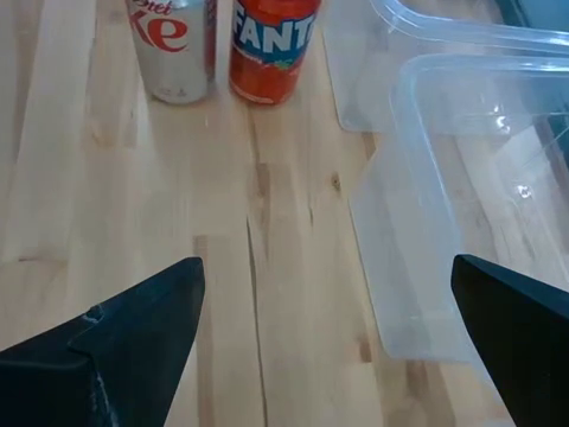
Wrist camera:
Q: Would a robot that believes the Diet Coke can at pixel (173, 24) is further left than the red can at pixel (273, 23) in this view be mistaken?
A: No.
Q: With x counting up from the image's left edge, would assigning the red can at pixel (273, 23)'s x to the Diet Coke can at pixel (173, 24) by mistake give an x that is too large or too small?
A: Too large.
